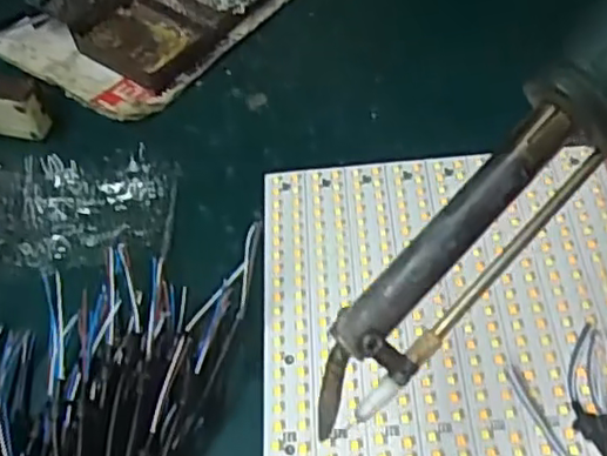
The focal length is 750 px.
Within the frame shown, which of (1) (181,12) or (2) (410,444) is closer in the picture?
(2) (410,444)

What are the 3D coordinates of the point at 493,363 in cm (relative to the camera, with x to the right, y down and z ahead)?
(6.9, 4.9, 27.4)

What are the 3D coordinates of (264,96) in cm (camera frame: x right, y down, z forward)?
(-2.0, -6.7, 38.1)

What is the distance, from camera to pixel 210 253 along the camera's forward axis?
324 millimetres

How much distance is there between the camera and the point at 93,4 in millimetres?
403

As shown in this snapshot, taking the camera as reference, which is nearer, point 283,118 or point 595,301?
point 595,301

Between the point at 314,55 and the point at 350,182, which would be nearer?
the point at 350,182

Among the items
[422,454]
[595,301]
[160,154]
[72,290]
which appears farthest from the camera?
[160,154]

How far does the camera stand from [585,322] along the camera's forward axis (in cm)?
28.0

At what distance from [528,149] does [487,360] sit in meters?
0.104

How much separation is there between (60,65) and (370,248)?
208 mm

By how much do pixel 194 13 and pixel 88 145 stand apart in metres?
0.097

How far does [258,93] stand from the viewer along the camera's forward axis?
1.253 ft

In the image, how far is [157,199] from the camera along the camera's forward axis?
1.124 ft

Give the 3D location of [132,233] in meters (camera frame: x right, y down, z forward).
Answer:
(-0.075, 0.002, 0.327)

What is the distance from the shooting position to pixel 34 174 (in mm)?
347

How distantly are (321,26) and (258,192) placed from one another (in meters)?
0.124

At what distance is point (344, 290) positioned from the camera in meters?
0.298

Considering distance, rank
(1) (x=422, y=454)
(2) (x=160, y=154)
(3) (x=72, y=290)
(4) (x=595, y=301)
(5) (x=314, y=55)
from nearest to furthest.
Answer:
(1) (x=422, y=454) < (4) (x=595, y=301) < (3) (x=72, y=290) < (2) (x=160, y=154) < (5) (x=314, y=55)

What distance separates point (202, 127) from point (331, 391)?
0.204 m

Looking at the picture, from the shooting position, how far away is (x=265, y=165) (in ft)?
1.161

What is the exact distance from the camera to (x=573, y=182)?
0.207 metres

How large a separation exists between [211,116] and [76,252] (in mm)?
98
